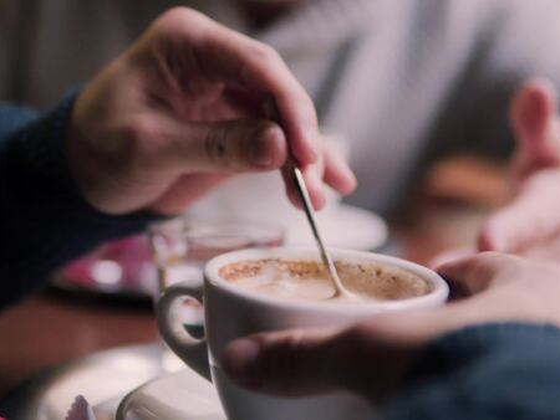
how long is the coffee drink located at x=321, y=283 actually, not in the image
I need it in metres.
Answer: 0.080 metres
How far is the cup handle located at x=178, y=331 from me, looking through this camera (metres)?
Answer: 0.456 metres
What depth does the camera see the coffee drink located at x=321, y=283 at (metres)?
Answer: 0.449 metres
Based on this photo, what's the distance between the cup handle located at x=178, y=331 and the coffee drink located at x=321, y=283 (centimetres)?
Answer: 5.9 centimetres
